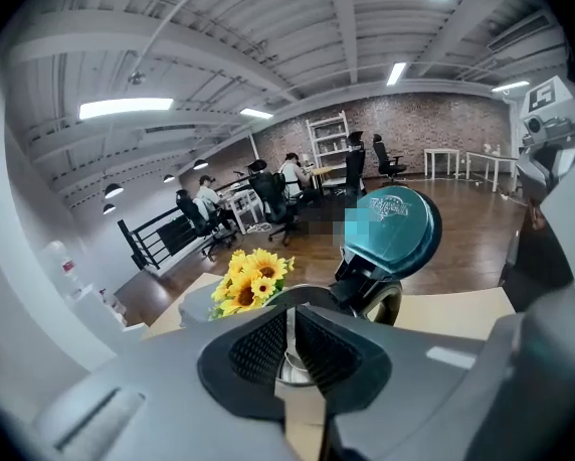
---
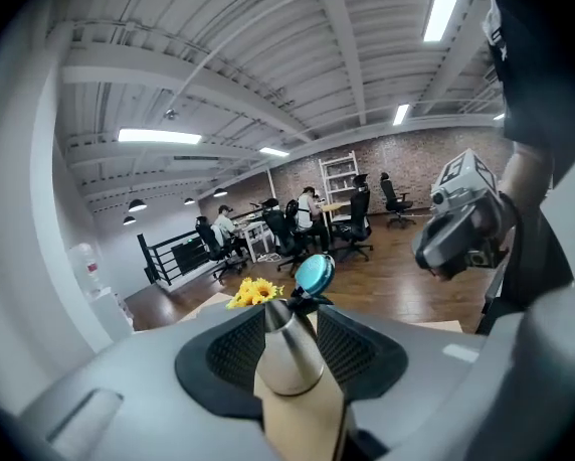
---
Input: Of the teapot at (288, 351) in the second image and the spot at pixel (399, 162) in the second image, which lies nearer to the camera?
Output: The teapot at (288, 351) in the second image.
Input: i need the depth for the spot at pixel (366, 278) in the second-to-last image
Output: Around 0.4 feet.
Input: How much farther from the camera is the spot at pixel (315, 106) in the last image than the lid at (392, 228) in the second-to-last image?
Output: 8.7 feet.
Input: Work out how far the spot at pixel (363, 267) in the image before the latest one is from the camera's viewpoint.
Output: Around 0.4 feet.
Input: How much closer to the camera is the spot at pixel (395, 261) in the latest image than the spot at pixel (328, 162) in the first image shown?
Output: 7.6 feet.
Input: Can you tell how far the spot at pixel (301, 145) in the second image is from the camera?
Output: Around 14.2 feet.
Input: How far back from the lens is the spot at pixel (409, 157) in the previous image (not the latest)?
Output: Around 11.0 feet.
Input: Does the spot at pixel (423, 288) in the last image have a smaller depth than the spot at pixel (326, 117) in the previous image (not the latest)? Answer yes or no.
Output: Yes.
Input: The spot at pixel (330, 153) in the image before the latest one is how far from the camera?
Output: Around 12.6 feet.
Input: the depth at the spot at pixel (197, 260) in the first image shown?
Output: Around 8.3 feet.
